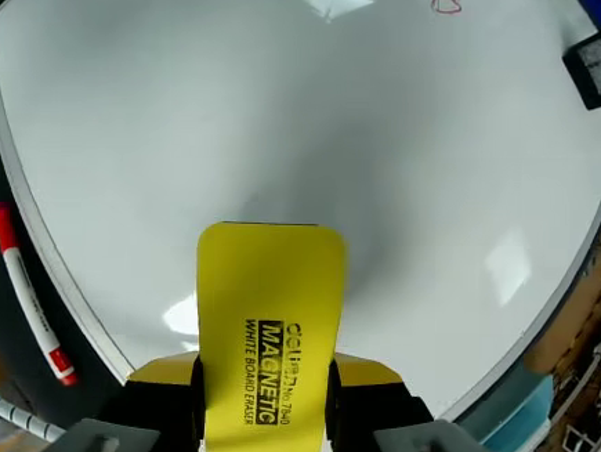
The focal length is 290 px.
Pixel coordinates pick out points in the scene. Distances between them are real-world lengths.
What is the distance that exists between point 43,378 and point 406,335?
0.272 metres

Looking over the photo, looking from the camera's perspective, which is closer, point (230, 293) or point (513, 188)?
point (230, 293)

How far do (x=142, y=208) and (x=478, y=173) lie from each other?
0.210 m

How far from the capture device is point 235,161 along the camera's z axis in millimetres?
149

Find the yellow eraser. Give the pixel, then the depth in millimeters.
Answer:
(271, 364), 84 millimeters

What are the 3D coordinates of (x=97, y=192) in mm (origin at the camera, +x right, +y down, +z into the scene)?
(-117, -20, 139)

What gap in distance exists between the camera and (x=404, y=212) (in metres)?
0.161

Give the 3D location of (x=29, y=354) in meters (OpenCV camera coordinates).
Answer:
(-0.208, 0.102, 0.135)

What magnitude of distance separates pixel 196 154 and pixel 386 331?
14.8cm

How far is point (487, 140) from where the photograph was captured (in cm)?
17.0

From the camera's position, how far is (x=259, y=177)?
151mm

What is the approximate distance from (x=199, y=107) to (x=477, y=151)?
17.9 cm

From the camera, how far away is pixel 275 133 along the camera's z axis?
0.497 ft

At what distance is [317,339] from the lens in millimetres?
86

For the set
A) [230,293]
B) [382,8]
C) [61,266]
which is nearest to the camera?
[230,293]

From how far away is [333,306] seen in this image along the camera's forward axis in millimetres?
86

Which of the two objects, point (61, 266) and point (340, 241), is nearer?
point (340, 241)

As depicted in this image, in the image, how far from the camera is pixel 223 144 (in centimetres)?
14.8
